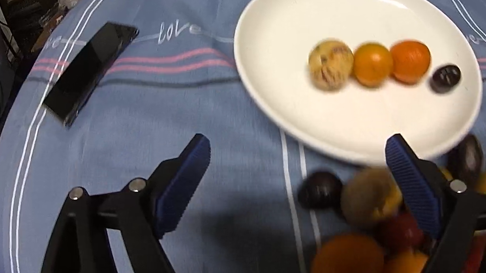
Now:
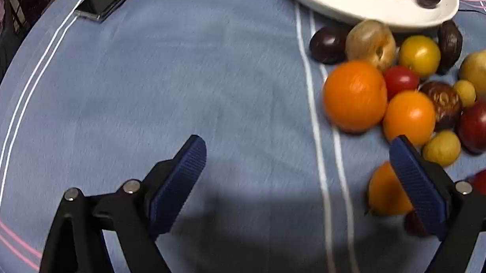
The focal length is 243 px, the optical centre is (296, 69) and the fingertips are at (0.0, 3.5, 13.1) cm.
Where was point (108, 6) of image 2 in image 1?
[73, 105]
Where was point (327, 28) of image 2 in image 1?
[319, 174]
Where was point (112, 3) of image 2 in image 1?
[76, 102]
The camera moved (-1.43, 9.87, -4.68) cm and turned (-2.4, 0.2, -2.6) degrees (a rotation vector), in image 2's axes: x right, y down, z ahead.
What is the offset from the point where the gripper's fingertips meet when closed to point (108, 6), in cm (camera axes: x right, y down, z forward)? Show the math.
Match in image 1: (73, 105)
Lens distortion: too large to triangulate
Depth ≈ 22.1 cm
Right of the camera ≈ -22.7 cm
Down from the camera ≈ -7.7 cm
From the fingertips = (right, down, depth) − fingertips = (-22.7, -7.7, 22.1) − (0.0, 3.5, 13.1) = (-22.7, -11.2, 9.0) cm
Between the fingers? no
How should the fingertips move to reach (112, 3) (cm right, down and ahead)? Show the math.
Match in image 1: (76, 102)
Lens distortion: too large to triangulate
Depth ≈ 22.4 cm
Right of the camera ≈ -22.4 cm
Down from the camera ≈ -8.0 cm
From the fingertips = (right, down, depth) − fingertips = (-22.4, -8.0, 22.4) − (0.0, 3.5, 13.1) = (-22.4, -11.5, 9.3) cm
Between the fingers? no
